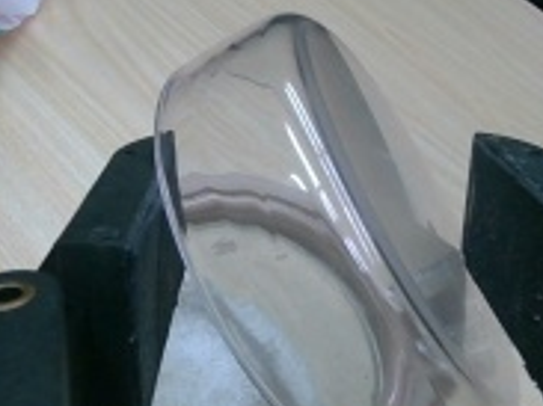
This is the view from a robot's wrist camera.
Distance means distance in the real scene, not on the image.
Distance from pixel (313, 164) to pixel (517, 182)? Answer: My estimate is 2.8 cm.
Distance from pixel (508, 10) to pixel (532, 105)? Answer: My estimate is 11.9 cm.
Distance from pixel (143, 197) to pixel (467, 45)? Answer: My estimate is 38.7 cm.
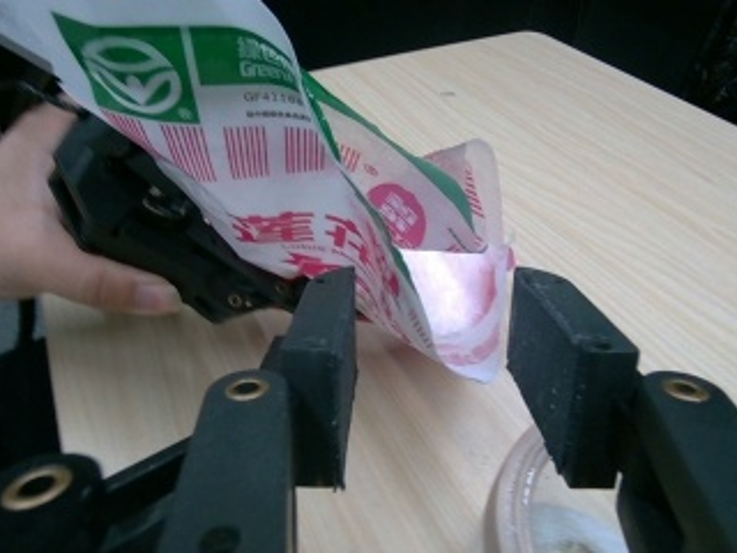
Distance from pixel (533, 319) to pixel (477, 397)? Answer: My estimate is 17.8 cm.
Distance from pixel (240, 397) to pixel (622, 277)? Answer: My estimate is 31.3 cm.
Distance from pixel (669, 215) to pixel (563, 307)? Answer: My estimate is 34.8 cm.
